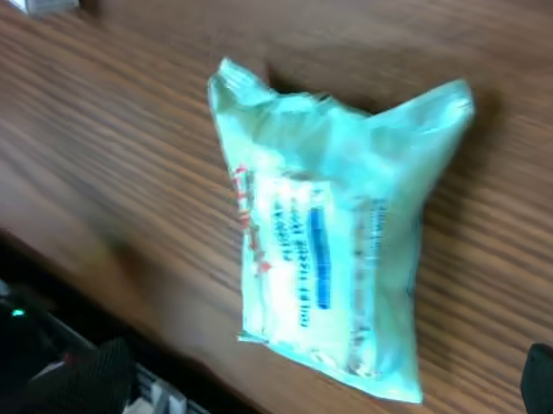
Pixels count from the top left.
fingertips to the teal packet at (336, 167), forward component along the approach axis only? 1.3 inches
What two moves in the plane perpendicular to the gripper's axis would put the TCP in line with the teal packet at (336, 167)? right: 0.1 inches; up: 1.4 inches
